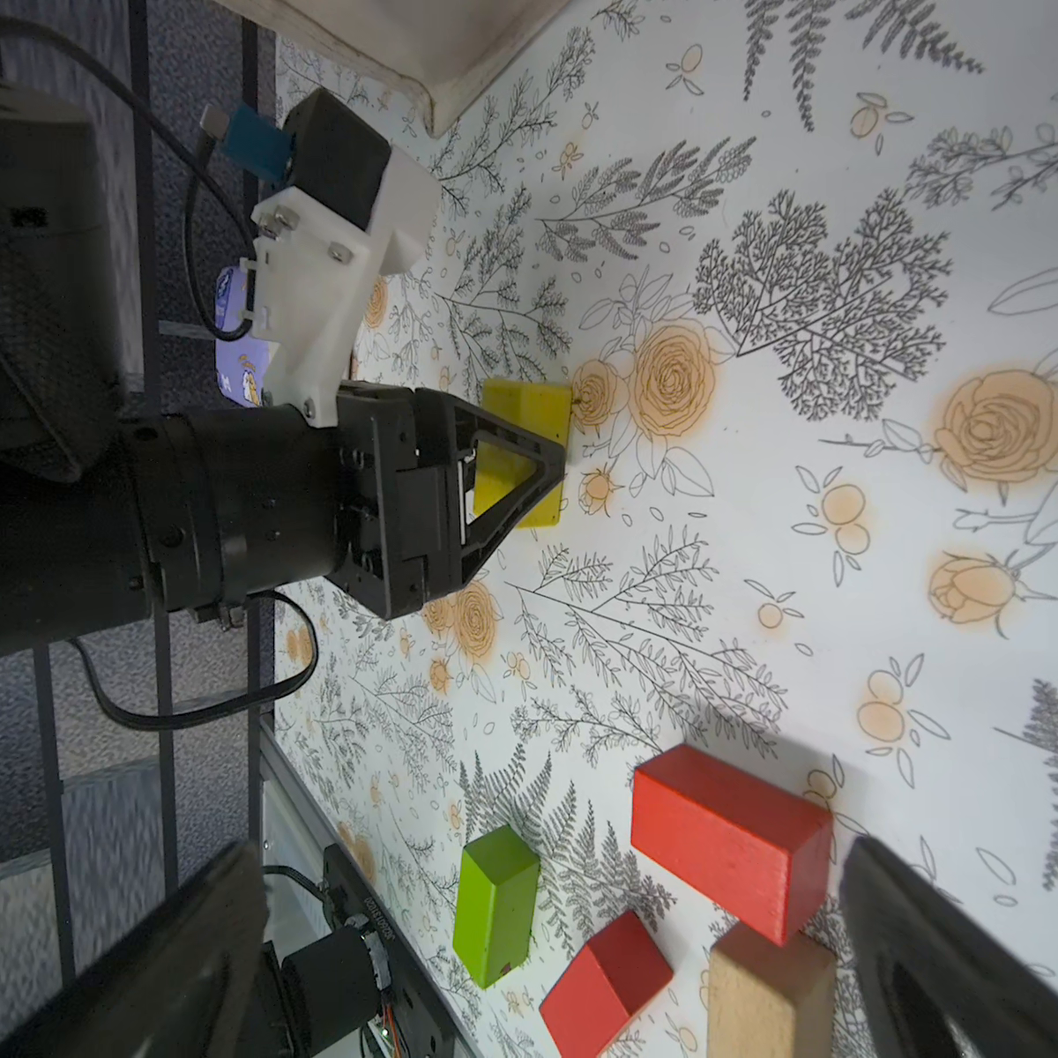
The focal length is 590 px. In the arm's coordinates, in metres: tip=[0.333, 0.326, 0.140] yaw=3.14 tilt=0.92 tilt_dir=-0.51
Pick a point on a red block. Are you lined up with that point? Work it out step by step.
Red block: pixel (721, 828)
Where the gripper would land if lowered straight down: (871, 696)
Error right in the image: about -0.032 m
Error up in the image: about -0.042 m
Image right, in the arm's axes = (cos(yaw), sin(yaw)) = (cos(3.14), sin(3.14)) = (-1.000, 0.002)
Image up, in the arm's axes = (-sin(yaw), cos(yaw)) = (-0.002, -1.000)
Move = error right * image right + error up * image up = -0.032 * (-1.000, 0.002) + (-0.042) * (-0.002, -1.000) = (0.032, 0.042) m
Target = tip + move = (0.333, 0.326) + (0.032, 0.042) = (0.365, 0.368) m
Length of the move = sqrt(0.032^2 + 0.042^2) = 0.053 m
Lined up (within 0.02 m)? 0.053 >= 0.02, so no
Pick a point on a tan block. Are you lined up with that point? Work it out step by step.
Tan block: pixel (768, 986)
Where the gripper would land if lowered straight down: (871, 696)
Error right in the image: about -0.016 m
Error up in the image: about -0.083 m
Image right, in the arm's axes = (cos(yaw), sin(yaw)) = (cos(3.14), sin(3.14)) = (-1.000, 0.002)
Image up, in the arm's axes = (-sin(yaw), cos(yaw)) = (-0.002, -1.000)
Move = error right * image right + error up * image up = -0.016 * (-1.000, 0.002) + (-0.083) * (-0.002, -1.000) = (0.016, 0.083) m
Target = tip + move = (0.333, 0.326) + (0.016, 0.083) = (0.349, 0.409) m
Length of the move = sqrt(0.016^2 + 0.083^2) = 0.085 m
Lined up (within 0.02 m)? 0.085 >= 0.02, so no
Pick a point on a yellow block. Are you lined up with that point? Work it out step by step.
Yellow block: pixel (532, 406)
Where the gripper would land if lowered straight down: (871, 696)
Error right in the image: about -0.127 m
Error up in the image: about 0.091 m
Image right, in the arm's axes = (cos(yaw), sin(yaw)) = (cos(3.14), sin(3.14)) = (-1.000, 0.002)
Image up, in the arm's axes = (-sin(yaw), cos(yaw)) = (-0.002, -1.000)
Move = error right * image right + error up * image up = -0.127 * (-1.000, 0.002) + 0.091 * (-0.002, -1.000) = (0.127, -0.091) m
Target = tip + move = (0.333, 0.326) + (0.127, -0.091) = (0.460, 0.235) m
Length of the move = sqrt(0.127^2 + (-0.091)^2) = 0.156 m
Lined up (within 0.02 m)? 0.156 >= 0.02, so no
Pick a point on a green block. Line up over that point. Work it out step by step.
Green block: pixel (497, 865)
Where the gripper would land if lowered straight down: (871, 696)
Error right in the image: about -0.164 m
Error up in the image: about -0.119 m
Image right, in the arm's axes = (cos(yaw), sin(yaw)) = (cos(3.14), sin(3.14)) = (-1.000, 0.002)
Image up, in the arm's axes = (-sin(yaw), cos(yaw)) = (-0.002, -1.000)
Move = error right * image right + error up * image up = -0.164 * (-1.000, 0.002) + (-0.119) * (-0.002, -1.000) = (0.164, 0.119) m
Target = tip + move = (0.333, 0.326) + (0.164, 0.119) = (0.497, 0.445) m
Length of the move = sqrt(0.164^2 + 0.119^2) = 0.203 m
Already lined up (within 0.02 m)? 0.203 >= 0.02, so no
